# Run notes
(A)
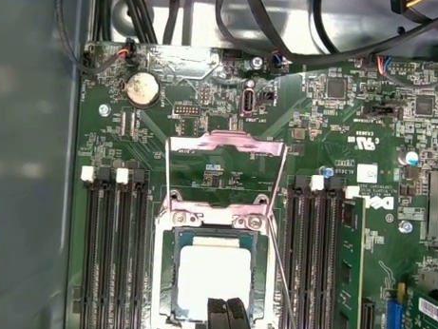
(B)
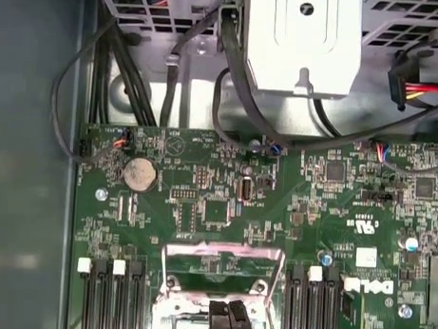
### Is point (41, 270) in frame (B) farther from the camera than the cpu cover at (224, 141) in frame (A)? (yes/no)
no

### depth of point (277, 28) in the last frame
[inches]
6.2

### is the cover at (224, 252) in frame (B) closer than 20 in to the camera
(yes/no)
yes

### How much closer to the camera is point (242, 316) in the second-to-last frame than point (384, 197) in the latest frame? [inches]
3.8

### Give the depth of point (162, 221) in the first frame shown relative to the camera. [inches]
9.1

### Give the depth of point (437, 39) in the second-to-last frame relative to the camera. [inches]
10.3

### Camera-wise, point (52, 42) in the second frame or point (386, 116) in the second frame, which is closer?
point (52, 42) in the second frame

